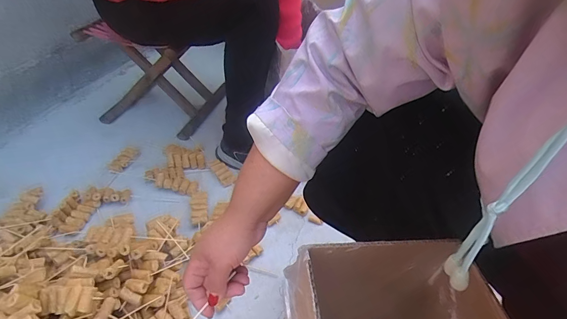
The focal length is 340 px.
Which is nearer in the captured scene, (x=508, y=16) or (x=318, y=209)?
(x=508, y=16)

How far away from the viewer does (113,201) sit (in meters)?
0.808

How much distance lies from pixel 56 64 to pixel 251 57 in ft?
2.357

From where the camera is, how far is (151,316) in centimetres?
59.4

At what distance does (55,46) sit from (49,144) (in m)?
0.303

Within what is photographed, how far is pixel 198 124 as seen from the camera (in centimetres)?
106.2

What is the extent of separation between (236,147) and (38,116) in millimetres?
647

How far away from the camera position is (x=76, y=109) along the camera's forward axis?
112.7 centimetres

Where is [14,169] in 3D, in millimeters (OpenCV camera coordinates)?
(-783, 30, 989)

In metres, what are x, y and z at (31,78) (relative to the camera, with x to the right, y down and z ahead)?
(-0.751, -0.241, 1.011)

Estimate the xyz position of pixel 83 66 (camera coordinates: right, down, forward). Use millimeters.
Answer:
(-687, -318, 1165)

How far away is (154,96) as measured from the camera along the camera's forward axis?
3.590ft

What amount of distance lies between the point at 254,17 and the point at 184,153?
414 mm

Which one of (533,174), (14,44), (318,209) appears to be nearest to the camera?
(533,174)

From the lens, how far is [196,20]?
2.330 ft

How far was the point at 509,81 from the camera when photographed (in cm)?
20.7

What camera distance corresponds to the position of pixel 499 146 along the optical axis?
0.226 m

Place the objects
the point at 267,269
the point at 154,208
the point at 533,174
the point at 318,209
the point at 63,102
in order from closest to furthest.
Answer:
the point at 533,174
the point at 318,209
the point at 267,269
the point at 154,208
the point at 63,102

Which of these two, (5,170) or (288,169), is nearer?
(288,169)

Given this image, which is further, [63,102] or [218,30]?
[63,102]

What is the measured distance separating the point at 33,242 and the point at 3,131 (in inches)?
21.68

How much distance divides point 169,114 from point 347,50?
0.882 meters

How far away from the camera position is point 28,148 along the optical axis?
1.017 m
